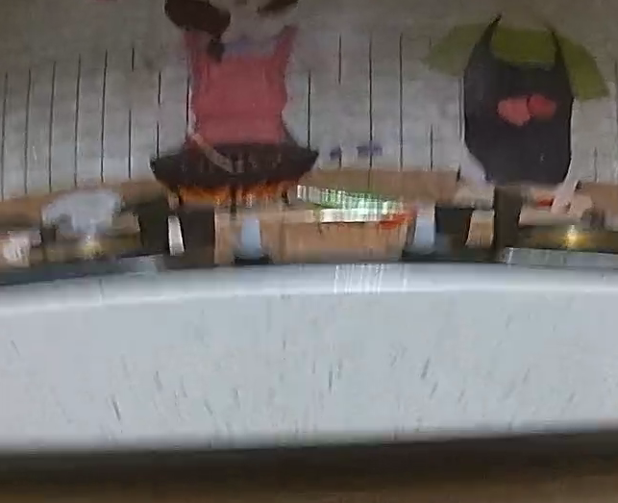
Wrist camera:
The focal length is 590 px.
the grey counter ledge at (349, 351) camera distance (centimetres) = 18.9
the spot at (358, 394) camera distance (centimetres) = 18.9
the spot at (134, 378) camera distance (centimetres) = 18.9
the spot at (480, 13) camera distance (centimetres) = 78.8
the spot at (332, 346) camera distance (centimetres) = 18.9
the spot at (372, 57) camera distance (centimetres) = 79.0
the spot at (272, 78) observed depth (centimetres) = 79.0
